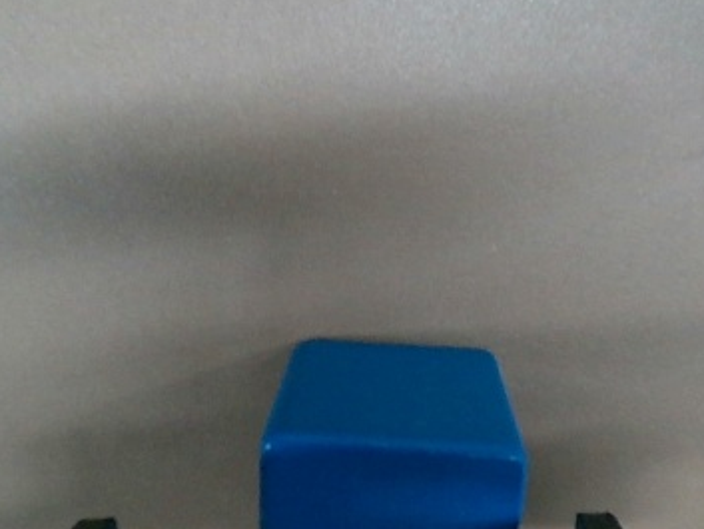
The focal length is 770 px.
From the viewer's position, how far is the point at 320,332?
0.186m

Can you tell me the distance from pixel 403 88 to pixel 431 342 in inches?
2.36

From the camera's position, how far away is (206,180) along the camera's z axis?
0.178 metres

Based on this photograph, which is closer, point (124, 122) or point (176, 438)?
point (124, 122)

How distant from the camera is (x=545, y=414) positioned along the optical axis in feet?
0.619

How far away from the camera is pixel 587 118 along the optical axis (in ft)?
0.555

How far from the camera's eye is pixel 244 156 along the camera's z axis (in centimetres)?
17.6

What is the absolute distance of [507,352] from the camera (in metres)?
0.185

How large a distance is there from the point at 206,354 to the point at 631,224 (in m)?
0.105

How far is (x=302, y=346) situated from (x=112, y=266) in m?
0.048

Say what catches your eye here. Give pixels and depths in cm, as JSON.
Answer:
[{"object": "blue block", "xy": [391, 500], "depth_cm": 14.3}]

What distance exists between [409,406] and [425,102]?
0.066m

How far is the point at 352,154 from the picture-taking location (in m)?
0.174

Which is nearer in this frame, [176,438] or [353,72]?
[353,72]

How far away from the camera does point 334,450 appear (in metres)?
0.143

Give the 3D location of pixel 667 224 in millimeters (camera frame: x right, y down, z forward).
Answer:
(73, -9, 175)

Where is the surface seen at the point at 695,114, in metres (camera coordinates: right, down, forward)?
(0.077, -0.034, 0.168)
